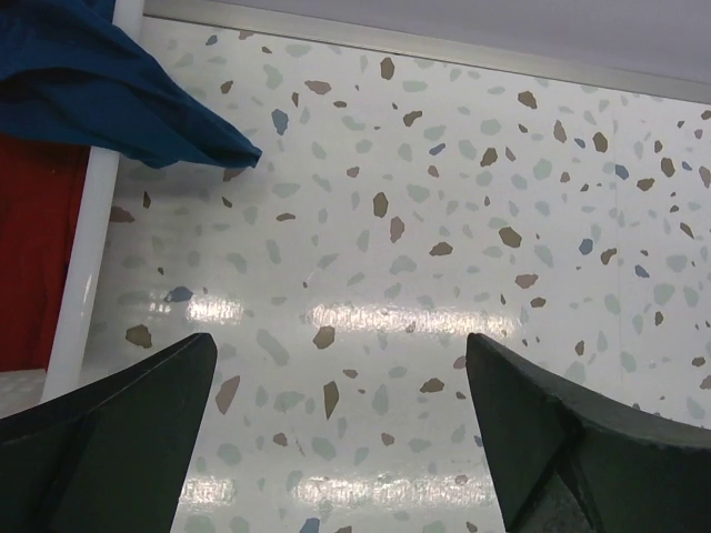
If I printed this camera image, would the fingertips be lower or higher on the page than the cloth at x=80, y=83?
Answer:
lower
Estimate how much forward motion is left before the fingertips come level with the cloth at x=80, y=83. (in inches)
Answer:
4.9
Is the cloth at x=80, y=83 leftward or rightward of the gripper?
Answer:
left
